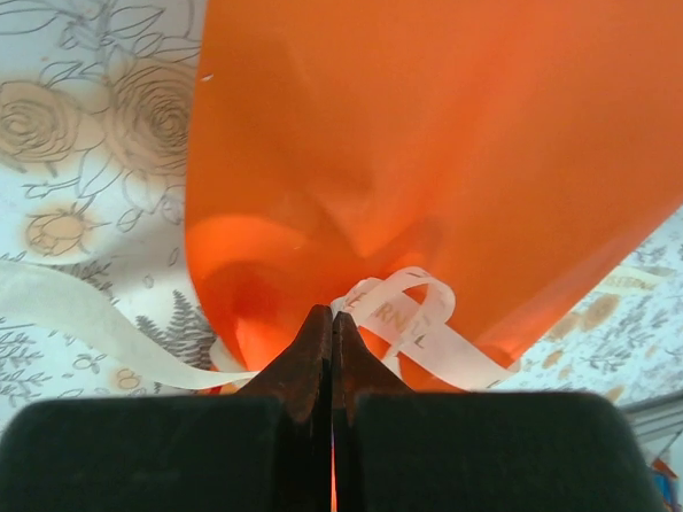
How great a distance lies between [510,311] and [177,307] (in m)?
0.17

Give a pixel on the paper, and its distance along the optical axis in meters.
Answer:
[448,133], 0.193 meters

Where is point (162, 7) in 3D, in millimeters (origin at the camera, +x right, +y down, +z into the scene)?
(-57, -78, 140)

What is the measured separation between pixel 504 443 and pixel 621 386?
565 millimetres

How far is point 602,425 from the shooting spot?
1.26 inches

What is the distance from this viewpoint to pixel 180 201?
0.576 feet

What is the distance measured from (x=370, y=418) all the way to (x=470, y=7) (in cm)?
18.0

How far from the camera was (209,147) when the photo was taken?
16.3cm

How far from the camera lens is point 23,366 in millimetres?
182

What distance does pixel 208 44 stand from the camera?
15.0 cm

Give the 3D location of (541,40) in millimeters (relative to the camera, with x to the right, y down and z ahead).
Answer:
(84, -90, 190)

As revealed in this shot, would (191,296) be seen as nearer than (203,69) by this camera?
No

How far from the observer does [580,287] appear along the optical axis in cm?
25.2

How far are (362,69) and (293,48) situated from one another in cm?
2.7

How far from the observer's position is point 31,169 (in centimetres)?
14.7

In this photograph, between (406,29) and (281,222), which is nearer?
(406,29)

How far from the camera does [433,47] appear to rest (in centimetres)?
17.2

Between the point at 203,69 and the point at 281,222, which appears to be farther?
the point at 281,222
